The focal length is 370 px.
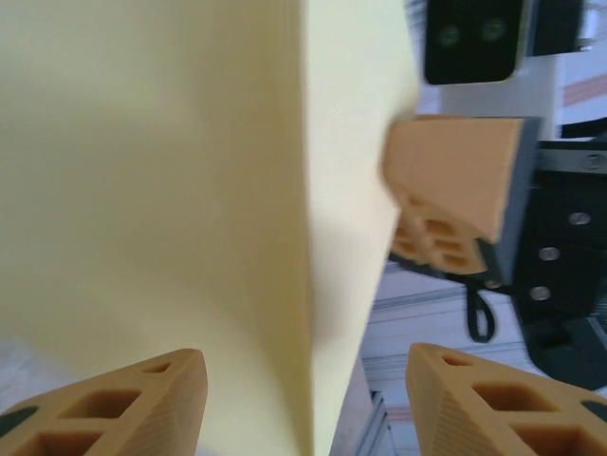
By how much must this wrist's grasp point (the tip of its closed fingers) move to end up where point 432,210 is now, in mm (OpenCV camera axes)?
(34, -38, 4)

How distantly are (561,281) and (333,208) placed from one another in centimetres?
9.7

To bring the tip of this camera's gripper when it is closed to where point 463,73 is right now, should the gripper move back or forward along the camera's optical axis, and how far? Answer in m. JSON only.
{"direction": "forward", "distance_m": 0.062}

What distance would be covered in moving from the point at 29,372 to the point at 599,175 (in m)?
0.30

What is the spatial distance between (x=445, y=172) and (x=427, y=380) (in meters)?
0.05

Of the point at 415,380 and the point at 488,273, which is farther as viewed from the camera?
the point at 488,273

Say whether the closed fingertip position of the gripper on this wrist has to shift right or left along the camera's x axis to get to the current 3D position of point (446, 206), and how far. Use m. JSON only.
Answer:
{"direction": "right", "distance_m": 0.037}

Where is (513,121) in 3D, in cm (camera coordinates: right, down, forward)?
(5.5, -2.7, 9.4)

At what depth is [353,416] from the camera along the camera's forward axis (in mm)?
622

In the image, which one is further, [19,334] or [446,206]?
[19,334]

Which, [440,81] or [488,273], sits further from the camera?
[440,81]

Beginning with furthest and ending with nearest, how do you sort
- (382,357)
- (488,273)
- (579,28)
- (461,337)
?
1. (382,357)
2. (461,337)
3. (579,28)
4. (488,273)

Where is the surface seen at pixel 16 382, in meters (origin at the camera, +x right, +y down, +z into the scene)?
(-0.161, 0.089, 0.207)

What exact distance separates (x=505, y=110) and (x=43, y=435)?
182 millimetres

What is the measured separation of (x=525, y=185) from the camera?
108 millimetres

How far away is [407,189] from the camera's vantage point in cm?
9.5

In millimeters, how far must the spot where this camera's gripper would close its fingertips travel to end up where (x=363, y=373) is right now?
684

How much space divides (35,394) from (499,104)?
290 mm

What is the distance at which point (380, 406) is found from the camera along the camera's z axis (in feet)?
2.48

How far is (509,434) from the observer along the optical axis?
0.177 ft

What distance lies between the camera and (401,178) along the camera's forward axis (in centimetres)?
9.5

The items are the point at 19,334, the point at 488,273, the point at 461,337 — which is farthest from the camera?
the point at 461,337

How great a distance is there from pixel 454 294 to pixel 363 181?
68.9 centimetres

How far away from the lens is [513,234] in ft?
0.35

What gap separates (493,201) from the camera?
0.09 meters

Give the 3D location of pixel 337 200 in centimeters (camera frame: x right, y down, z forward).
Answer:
(0.9, -0.6, 8.8)

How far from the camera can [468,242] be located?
103 mm
